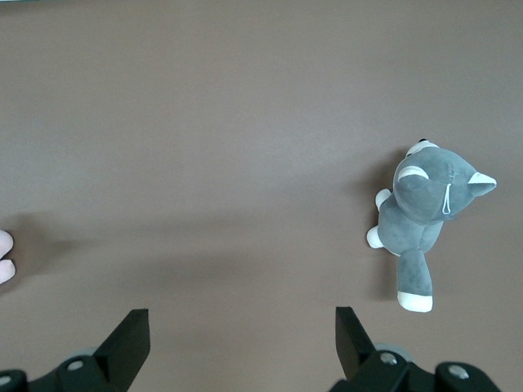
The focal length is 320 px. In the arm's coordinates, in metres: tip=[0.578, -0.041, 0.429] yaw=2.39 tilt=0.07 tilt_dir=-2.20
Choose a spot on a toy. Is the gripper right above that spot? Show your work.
Toy: pixel (436, 183)
Going straight down, the gripper lands at: (257, 217)
Error right in the image ≈ 0.259 m
Error up in the image ≈ 0.063 m
Image right, in the arm's axes = (cos(yaw), sin(yaw)) = (cos(2.39), sin(2.39)) = (-0.731, 0.683)
Image up, in the arm's axes = (-sin(yaw), cos(yaw)) = (-0.683, -0.731)
Move = error right · image right + error up · image up = 0.259 · (-0.731, 0.683) + 0.063 · (-0.683, -0.731) = (-0.232, 0.131) m
Goal = tip + move = (0.578, -0.041) + (-0.232, 0.131) = (0.346, 0.090) m
Length of the move = √((-0.232)² + 0.131²) = 0.266 m
Lined up (within 0.02 m)? 0.266 ≥ 0.02, so no
